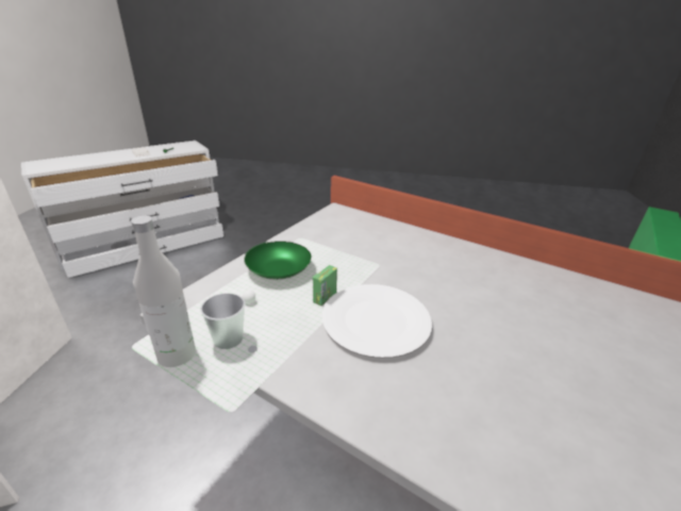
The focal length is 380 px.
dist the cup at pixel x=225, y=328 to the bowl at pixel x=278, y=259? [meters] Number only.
0.370
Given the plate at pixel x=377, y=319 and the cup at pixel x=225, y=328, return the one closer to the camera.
cup
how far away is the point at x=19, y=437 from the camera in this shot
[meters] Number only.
1.248
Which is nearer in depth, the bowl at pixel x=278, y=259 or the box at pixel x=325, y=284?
box
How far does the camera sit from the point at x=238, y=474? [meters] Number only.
1.169
